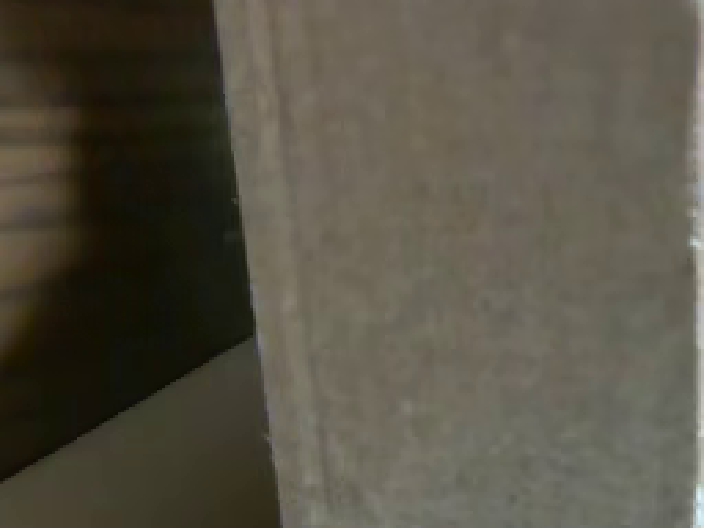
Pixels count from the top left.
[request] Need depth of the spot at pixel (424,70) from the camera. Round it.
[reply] That's 8 cm.
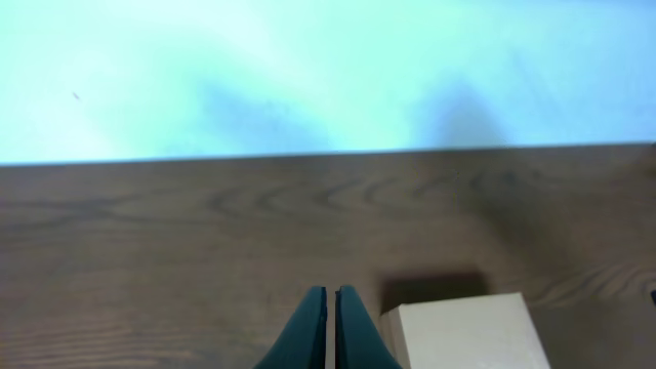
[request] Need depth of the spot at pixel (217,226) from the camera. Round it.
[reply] That's 60 cm.
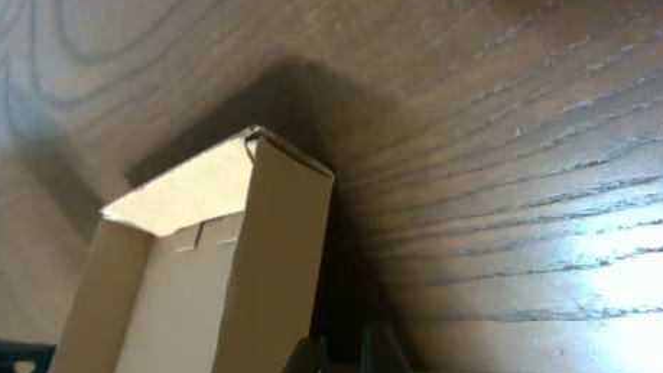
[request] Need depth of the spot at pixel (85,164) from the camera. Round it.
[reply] That's 36 cm.
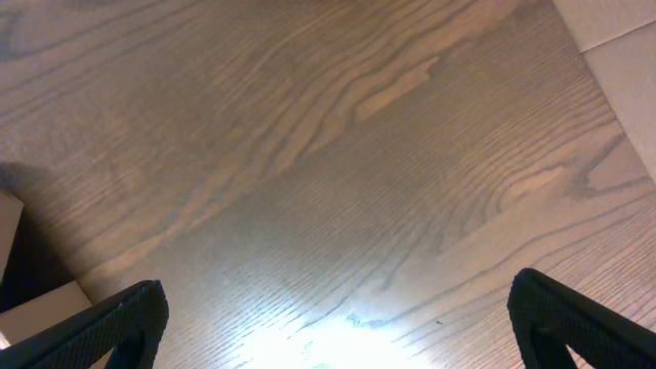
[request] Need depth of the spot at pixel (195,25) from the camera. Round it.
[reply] That's 36 cm.
